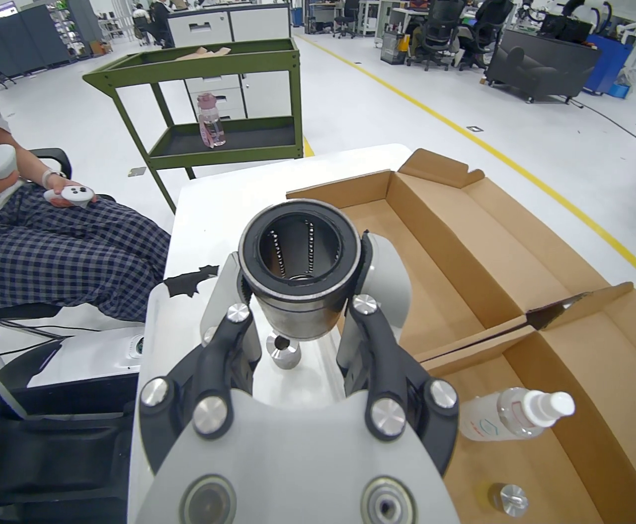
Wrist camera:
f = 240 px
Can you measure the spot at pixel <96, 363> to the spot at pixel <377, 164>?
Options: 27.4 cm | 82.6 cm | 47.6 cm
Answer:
82.6 cm
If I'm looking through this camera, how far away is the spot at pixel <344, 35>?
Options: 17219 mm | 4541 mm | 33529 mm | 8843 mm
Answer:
4541 mm
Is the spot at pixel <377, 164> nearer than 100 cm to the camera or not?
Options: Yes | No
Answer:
Yes
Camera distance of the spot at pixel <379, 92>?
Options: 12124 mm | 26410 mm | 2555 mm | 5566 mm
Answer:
2555 mm
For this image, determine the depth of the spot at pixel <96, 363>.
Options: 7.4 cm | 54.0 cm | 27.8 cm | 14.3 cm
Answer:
54.0 cm
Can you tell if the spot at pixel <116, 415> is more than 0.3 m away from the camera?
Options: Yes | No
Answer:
Yes
